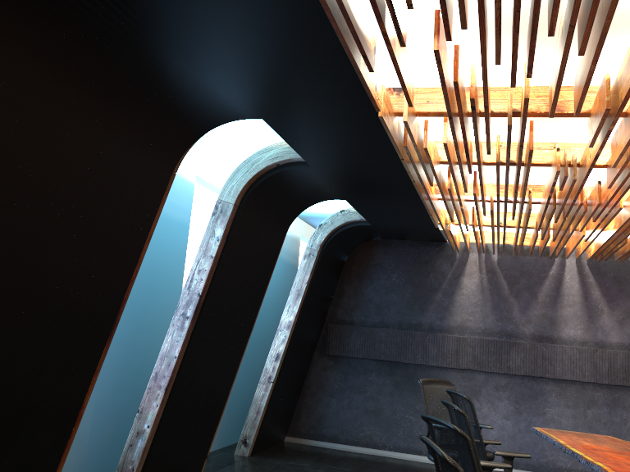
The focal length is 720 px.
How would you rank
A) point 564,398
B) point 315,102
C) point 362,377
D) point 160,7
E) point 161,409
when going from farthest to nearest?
point 362,377, point 564,398, point 161,409, point 315,102, point 160,7

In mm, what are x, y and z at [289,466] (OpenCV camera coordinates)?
(-315, 2758, 9135)

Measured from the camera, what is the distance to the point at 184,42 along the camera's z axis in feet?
12.2

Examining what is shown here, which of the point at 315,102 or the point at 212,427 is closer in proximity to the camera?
the point at 315,102

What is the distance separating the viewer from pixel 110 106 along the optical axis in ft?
13.5

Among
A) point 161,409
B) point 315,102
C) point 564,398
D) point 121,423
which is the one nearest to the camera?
point 315,102

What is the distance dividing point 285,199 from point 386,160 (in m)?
1.68

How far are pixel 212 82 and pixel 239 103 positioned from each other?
42 cm

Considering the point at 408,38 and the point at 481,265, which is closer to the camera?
the point at 408,38

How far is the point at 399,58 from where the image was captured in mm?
3509

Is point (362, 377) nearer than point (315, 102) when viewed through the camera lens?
No

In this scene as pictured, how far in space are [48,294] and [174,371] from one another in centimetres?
236

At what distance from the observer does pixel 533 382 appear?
10.4 metres

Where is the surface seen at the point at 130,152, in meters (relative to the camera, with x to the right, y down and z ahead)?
(-1.19, -0.54, 4.54)

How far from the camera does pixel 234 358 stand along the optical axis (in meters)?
7.75

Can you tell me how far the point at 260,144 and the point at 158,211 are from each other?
9.52ft

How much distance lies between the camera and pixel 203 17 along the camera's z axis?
3398mm

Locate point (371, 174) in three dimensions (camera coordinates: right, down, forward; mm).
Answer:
(512, -560, 6585)

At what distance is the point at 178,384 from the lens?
258 inches

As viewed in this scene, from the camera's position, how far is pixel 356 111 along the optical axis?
4.69 metres

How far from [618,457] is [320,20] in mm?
4981

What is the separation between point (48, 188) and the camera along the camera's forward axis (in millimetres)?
3897

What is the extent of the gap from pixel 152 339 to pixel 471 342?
194 inches
